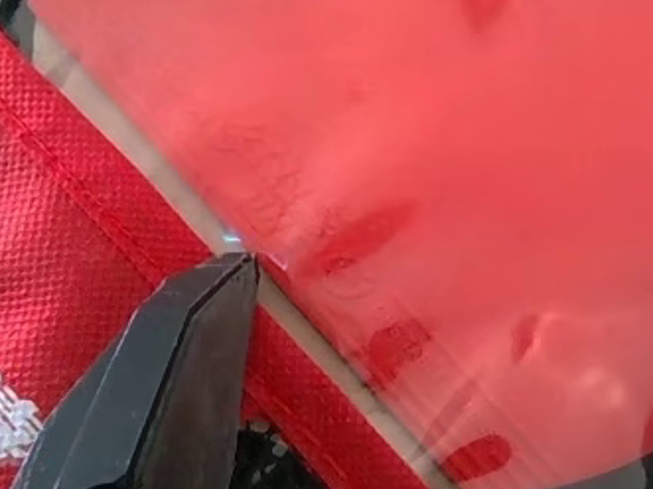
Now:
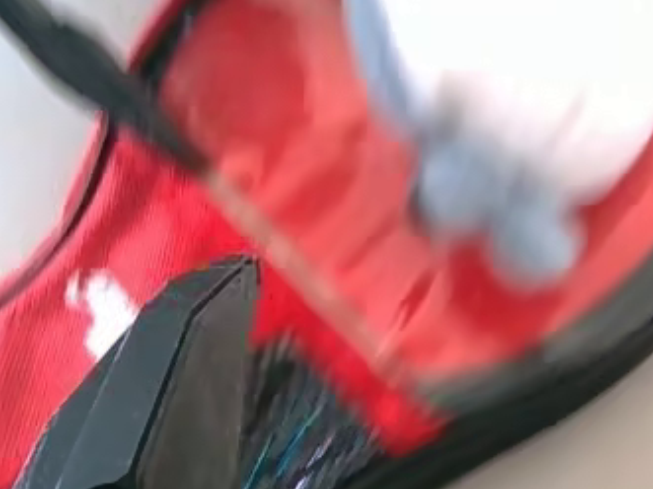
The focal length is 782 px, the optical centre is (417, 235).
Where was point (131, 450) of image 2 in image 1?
on the gripper
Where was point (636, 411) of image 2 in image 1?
out of view
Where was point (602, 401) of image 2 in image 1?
out of view
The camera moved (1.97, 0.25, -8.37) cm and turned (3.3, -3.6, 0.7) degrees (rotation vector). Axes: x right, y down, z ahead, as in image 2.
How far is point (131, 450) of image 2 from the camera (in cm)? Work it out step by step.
In image 1: it moves with the camera, so can't triangulate
Depth ≈ 7.6 cm
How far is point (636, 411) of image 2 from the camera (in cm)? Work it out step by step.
In image 1: out of view, so can't triangulate
Depth ≈ 19.1 cm
